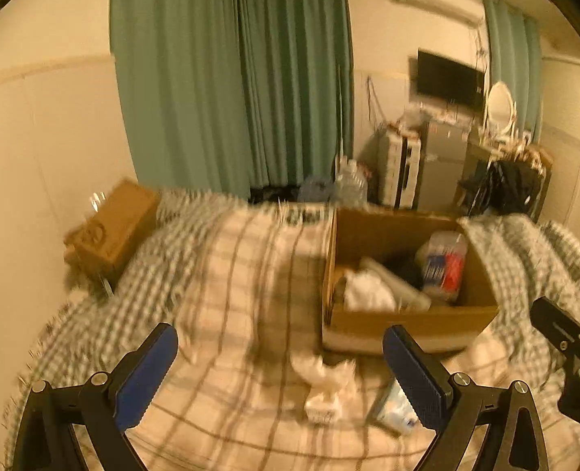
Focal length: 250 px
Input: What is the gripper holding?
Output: Nothing
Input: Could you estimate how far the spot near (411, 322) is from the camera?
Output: 22.6 centimetres
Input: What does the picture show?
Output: A robot gripper's view of a bed with an open brown box of items and two small objects lying in front of it.
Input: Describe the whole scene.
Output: Dark gripper fingers with blue pads reach in over a bed covered in patterned fabric. An open brown box holding several items sits on the bed, with two small objects in front of it and another brown box off to the left. Behind are green curtains, a dark screen and some cluttered furniture.
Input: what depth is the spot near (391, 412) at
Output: 20.4 centimetres
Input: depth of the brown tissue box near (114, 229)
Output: 38.7 centimetres
